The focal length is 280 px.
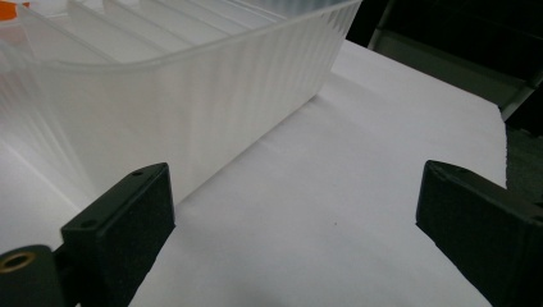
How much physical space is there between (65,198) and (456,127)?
0.345 m

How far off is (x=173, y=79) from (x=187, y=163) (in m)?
0.054

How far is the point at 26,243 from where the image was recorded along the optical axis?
0.131 m

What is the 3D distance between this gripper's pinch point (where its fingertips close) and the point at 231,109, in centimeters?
5.3

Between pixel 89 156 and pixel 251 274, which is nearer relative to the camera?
pixel 89 156

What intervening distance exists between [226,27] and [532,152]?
213.6cm

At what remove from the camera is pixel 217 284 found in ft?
0.432

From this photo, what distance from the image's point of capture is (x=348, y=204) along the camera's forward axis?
0.185m

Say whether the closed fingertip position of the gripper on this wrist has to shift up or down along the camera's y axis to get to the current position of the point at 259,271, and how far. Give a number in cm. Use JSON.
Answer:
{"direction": "down", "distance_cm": 5.3}

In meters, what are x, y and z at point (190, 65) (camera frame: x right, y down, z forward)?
(-0.029, -0.031, 0.098)

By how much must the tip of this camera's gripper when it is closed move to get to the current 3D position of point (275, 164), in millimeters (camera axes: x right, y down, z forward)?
(-5, 1, 85)

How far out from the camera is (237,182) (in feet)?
0.586

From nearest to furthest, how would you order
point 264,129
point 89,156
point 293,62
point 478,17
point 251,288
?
point 89,156
point 251,288
point 293,62
point 264,129
point 478,17

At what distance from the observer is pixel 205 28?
27.2 cm

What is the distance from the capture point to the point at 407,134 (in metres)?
0.263

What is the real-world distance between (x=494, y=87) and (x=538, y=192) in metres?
0.570

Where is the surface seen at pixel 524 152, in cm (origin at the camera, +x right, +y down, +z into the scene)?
(151.0, -0.2, 164.7)

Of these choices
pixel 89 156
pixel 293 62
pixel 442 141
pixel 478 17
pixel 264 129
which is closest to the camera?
pixel 89 156

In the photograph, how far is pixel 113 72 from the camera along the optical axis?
8.0 cm

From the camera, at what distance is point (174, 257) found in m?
0.136

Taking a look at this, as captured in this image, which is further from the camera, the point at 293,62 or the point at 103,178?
the point at 293,62

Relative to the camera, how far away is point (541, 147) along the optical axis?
1.734 metres

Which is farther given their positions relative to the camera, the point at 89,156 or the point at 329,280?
the point at 329,280

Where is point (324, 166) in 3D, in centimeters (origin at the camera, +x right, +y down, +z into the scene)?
(4.0, 1.0, 20.6)

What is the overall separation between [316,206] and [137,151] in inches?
4.67

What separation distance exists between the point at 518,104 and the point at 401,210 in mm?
1649

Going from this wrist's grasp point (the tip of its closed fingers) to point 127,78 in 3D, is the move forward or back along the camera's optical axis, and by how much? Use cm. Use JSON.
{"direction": "back", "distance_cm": 2.9}
